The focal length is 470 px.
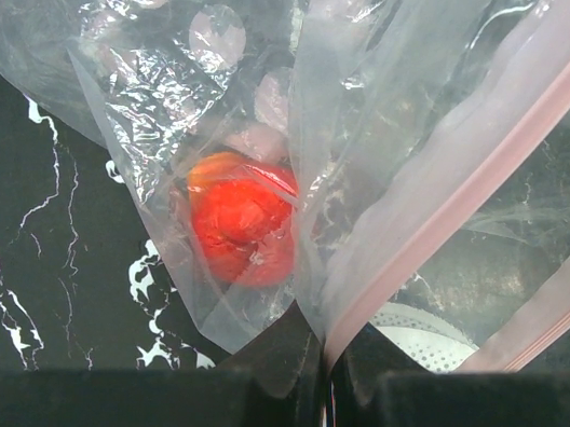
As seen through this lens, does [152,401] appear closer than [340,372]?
Yes

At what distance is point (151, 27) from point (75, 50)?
0.165ft

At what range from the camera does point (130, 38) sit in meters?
0.313

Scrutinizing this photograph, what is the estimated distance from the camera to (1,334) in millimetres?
324

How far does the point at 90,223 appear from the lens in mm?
318

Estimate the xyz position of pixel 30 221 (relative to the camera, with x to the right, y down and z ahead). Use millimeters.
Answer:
(-164, 6, 320)

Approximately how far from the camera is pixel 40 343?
0.322 m

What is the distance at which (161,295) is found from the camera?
31.6 cm

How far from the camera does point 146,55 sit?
31.3cm

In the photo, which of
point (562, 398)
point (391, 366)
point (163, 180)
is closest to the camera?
point (562, 398)

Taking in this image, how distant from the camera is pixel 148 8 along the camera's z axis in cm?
31.1

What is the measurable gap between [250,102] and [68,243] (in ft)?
0.493

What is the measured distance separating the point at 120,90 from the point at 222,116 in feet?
0.221

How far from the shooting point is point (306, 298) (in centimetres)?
12.3

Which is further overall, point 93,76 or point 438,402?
point 93,76

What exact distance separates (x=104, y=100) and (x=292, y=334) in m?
0.264

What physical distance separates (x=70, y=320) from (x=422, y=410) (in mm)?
332

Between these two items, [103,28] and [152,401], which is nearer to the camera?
[152,401]

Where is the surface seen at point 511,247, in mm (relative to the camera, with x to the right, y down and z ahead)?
(153, 23, 299)

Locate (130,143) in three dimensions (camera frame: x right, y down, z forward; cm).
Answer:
(-9.8, -4.4, 31.2)

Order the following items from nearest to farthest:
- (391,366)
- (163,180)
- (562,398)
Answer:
1. (562,398)
2. (391,366)
3. (163,180)

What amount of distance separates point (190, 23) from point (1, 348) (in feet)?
0.813

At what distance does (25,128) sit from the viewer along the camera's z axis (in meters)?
0.318
